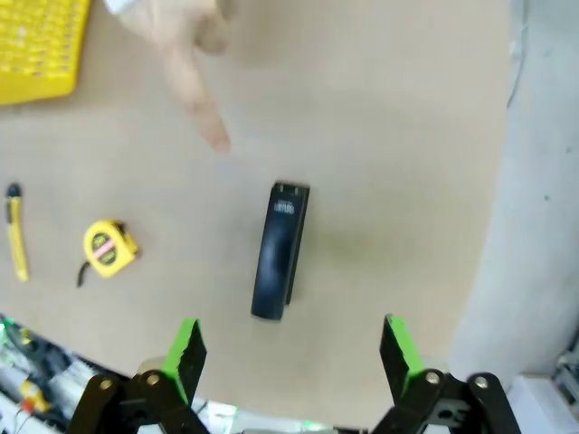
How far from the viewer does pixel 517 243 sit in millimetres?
1164

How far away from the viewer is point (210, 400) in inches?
15.03

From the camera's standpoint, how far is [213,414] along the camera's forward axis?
0.564 meters

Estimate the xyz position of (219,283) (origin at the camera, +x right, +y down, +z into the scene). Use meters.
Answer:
(-0.073, 0.060, 0.334)

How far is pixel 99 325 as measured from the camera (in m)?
0.379

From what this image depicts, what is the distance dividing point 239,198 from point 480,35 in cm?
28.5

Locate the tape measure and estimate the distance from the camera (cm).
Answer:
(110, 248), 31.9 cm

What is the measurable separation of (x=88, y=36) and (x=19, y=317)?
18.41 inches

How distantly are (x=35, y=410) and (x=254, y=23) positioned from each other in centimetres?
105.4

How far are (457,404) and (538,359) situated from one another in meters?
1.858

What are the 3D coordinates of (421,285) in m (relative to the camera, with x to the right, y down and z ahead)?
(0.130, 0.059, 0.305)

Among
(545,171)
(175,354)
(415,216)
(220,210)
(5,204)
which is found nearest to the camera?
(175,354)

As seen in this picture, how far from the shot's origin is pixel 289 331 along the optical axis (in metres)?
0.337

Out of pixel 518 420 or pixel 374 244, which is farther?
pixel 518 420

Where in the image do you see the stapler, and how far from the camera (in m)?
(279, 251), 0.269 m

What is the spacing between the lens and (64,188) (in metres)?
0.336

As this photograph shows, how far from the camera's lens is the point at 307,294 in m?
0.323

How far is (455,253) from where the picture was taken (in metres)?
0.293

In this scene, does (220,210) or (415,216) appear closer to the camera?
(415,216)
